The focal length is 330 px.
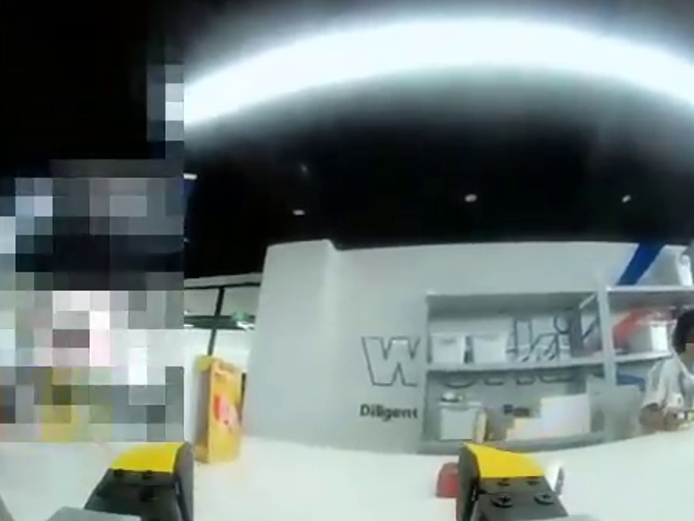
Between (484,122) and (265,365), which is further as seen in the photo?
(265,365)

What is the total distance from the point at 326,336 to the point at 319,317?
20.9 cm

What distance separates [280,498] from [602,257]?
3.713 meters

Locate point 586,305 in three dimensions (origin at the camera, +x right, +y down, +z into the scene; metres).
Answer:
(2.215, 0.345, 2.386)

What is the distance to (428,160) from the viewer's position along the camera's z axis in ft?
8.778

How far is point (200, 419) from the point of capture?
600mm

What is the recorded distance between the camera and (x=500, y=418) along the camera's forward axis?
1975 mm

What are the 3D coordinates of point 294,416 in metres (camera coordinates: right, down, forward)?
(-0.461, 1.390, 2.645)

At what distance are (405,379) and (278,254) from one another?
190.3cm

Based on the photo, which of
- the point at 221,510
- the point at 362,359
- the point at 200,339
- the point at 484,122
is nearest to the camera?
the point at 221,510

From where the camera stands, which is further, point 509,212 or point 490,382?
point 509,212

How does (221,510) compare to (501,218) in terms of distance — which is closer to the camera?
(221,510)

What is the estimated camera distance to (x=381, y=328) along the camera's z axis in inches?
114.00

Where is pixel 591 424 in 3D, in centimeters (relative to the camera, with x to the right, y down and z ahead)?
(186.8, 115.2, 169.3)

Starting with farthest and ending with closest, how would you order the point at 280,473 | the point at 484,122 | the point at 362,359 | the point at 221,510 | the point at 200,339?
the point at 200,339, the point at 362,359, the point at 484,122, the point at 280,473, the point at 221,510

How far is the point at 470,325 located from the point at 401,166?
155.6 cm

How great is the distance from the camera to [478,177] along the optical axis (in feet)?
8.994

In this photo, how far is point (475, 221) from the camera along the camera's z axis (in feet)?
10.512

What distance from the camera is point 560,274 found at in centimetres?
275.5

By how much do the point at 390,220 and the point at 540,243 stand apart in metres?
1.626

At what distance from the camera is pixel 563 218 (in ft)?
9.444

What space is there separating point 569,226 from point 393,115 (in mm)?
2247

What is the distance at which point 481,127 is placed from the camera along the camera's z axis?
230.0 centimetres
